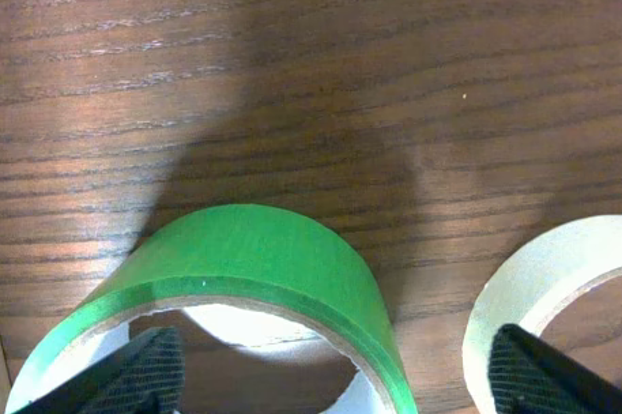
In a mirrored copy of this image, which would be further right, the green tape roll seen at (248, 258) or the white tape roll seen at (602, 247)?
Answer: the green tape roll
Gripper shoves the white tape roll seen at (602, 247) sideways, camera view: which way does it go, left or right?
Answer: right
